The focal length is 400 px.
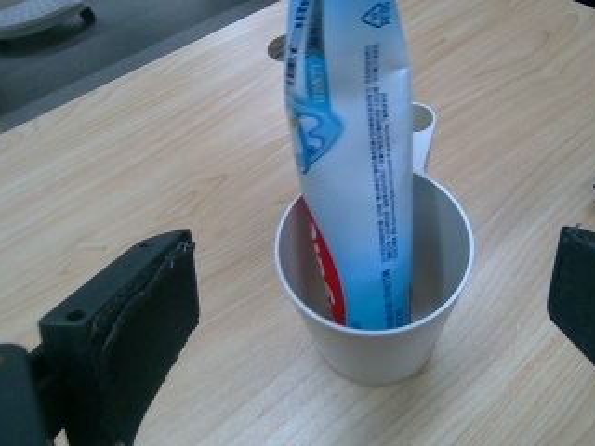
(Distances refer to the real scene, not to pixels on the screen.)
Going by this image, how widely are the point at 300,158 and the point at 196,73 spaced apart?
0.297m

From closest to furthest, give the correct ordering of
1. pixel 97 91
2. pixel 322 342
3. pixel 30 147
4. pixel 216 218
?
pixel 322 342 < pixel 216 218 < pixel 30 147 < pixel 97 91

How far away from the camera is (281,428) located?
0.208 meters

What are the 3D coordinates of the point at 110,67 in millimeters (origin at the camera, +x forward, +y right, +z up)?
(1500, -670, 561)

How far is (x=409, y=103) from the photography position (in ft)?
0.447

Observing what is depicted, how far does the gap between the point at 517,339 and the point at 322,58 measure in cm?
18.4

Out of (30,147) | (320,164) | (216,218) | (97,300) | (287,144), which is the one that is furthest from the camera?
(30,147)

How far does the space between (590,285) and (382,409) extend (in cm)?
15.4

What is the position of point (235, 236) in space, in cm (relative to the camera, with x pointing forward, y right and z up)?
(28.2, -4.2, -1.0)

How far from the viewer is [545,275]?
228 mm

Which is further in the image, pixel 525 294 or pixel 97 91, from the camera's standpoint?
pixel 97 91

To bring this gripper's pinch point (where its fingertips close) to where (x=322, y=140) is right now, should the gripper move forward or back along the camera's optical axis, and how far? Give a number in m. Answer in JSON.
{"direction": "forward", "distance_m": 0.028}

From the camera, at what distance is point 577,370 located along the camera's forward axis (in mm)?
198

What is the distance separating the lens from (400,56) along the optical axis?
12.6 centimetres

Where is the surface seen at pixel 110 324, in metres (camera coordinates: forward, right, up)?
(0.064, -0.029, -0.016)

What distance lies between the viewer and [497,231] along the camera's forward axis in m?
0.250

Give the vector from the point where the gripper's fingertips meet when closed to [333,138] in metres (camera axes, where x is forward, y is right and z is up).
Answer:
(0.027, -0.007, 0.036)

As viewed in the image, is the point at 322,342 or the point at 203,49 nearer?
the point at 322,342

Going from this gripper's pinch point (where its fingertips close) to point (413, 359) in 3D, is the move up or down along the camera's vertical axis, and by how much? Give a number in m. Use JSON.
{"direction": "down", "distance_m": 0.055}

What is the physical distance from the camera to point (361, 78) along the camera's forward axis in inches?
5.00

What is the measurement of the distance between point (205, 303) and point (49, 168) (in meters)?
0.202

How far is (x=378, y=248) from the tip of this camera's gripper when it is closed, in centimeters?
4.8

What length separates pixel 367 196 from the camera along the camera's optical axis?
0.148 m

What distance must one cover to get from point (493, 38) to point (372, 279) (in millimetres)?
319

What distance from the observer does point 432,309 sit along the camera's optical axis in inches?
8.43

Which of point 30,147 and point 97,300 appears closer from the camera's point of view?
point 97,300

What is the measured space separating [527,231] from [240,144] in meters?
0.224
